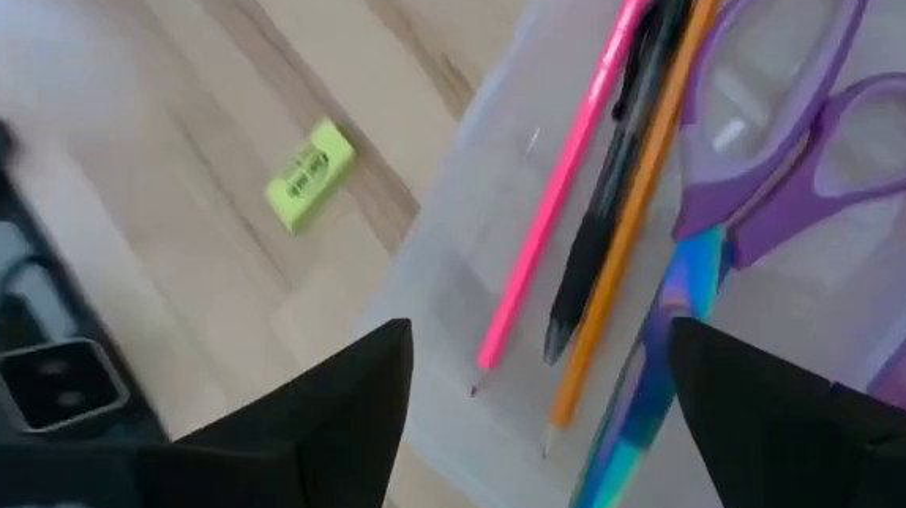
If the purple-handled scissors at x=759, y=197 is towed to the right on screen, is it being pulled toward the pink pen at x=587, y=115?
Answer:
no
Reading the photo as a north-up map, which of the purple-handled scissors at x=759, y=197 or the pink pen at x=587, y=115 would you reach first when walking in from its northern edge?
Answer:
the pink pen
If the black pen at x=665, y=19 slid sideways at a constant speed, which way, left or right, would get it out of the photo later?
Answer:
left
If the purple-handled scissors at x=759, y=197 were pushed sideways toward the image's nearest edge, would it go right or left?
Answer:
right
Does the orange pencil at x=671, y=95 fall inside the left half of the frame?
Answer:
no
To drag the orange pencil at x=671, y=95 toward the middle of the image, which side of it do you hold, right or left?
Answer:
left
